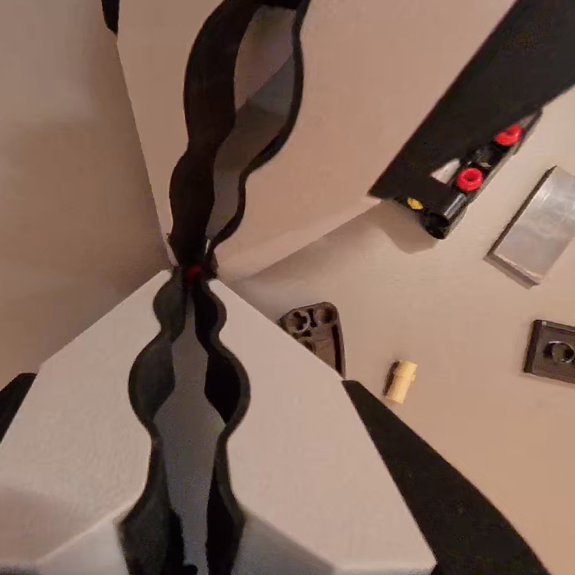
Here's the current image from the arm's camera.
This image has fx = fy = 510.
camera depth of the spot at (364, 248) ... 163 mm.
spatial distance the grey tile near (545, 224) to the tan pin near (400, 378) ... 62 mm.
the spot at (311, 312) or the spot at (126, 50) farther away ... The spot at (311, 312).
Distance (the spot at (311, 312), the spot at (126, 50)) ... 83 mm.
farther from camera (the tan pin near (400, 378) vs the spot at (347, 401)) ... The tan pin near (400, 378).
the spot at (364, 248)–the spot at (350, 243) distance ... 5 mm.
the grey tile near (545, 224) depth estimate ... 167 mm.
